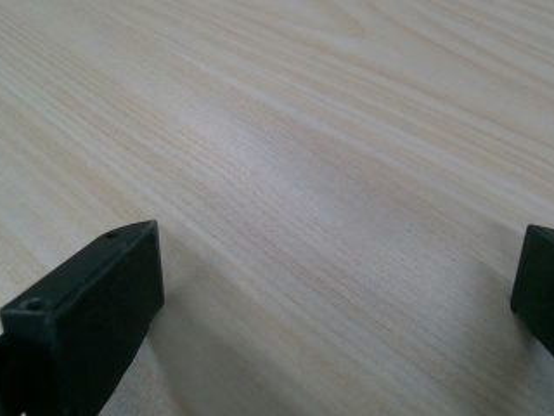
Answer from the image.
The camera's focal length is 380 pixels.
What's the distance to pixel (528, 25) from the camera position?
around 5.7 inches
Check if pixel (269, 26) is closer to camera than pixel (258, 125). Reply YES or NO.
NO
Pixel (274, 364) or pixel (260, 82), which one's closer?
pixel (274, 364)
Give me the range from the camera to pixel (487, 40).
around 5.6 inches
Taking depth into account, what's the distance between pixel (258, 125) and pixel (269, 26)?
around 1.9 inches
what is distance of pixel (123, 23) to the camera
around 6.0 inches
